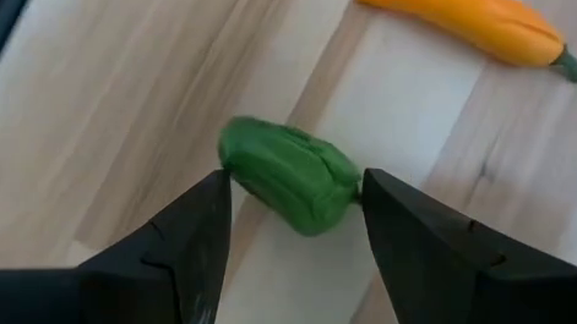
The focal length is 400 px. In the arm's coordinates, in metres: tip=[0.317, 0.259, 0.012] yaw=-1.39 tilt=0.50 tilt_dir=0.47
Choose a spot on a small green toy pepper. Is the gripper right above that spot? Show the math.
Small green toy pepper: at (290, 174)
Going straight down, the gripper lands at: (297, 188)
Gap right in the picture ~ -0.001 m
Gap up in the picture ~ 0.004 m
Picture right, in the arm's axes = (cos(yaw), sin(yaw)) = (cos(-1.39), sin(-1.39)) = (0.180, -0.984)
Picture up, in the arm's axes = (-sin(yaw), cos(yaw)) = (0.984, 0.180)
Move = gap right * picture right + gap up * picture up = -0.001 * (0.180, -0.984) + 0.004 * (0.984, 0.180) = (0.004, 0.002) m
Target = tip + move = (0.317, 0.259) + (0.004, 0.002) = (0.321, 0.261) m
Distance to move = sqrt(0.004**2 + 0.002**2) = 0.004 m
Lined up (within 0.02 m)? 0.004 < 0.02, so yes
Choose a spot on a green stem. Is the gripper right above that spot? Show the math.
Green stem: at (569, 66)
Going straight down, the gripper lands at: (297, 188)
Gap right in the picture ~ 0.074 m
Gap up in the picture ~ 0.033 m
Picture right, in the arm's axes = (cos(yaw), sin(yaw)) = (cos(-1.39), sin(-1.39)) = (0.180, -0.984)
Picture up, in the arm's axes = (-sin(yaw), cos(yaw)) = (0.984, 0.180)
Move = gap right * picture right + gap up * picture up = 0.074 * (0.180, -0.984) + 0.033 * (0.984, 0.180) = (0.046, -0.067) m
Target = tip + move = (0.317, 0.259) + (0.046, -0.067) = (0.363, 0.192) m
Distance to move = sqrt(0.046**2 + (-0.067)**2) = 0.081 m
Lined up (within 0.02 m)? 0.081 >= 0.02, so no
